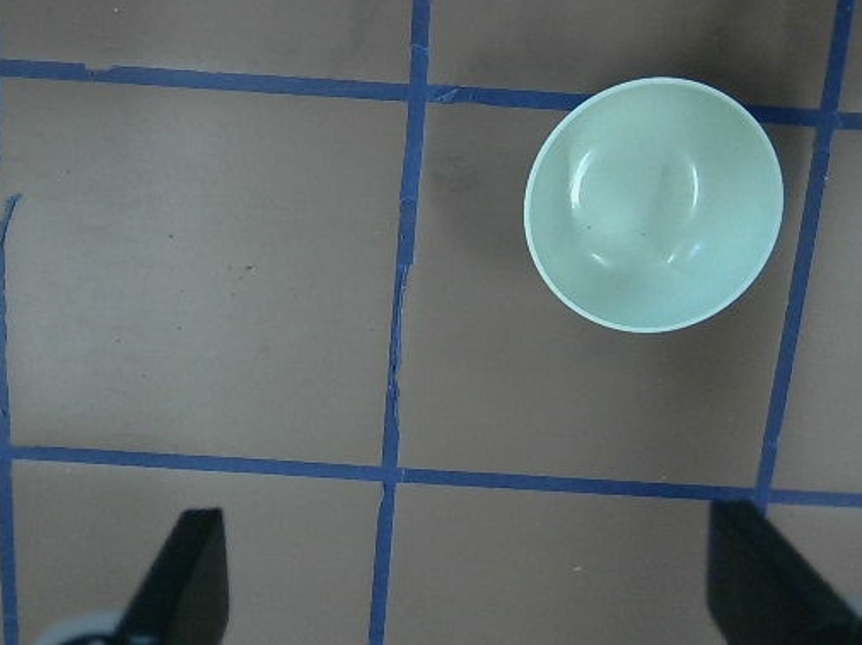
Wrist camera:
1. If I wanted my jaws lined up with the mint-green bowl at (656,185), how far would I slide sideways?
Right 13.5 centimetres
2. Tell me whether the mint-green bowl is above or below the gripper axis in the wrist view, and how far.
Up 5.3 centimetres
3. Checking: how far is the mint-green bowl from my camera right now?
46.3 centimetres
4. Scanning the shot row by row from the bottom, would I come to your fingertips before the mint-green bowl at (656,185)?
Yes
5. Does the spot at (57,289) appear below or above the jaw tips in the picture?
Above
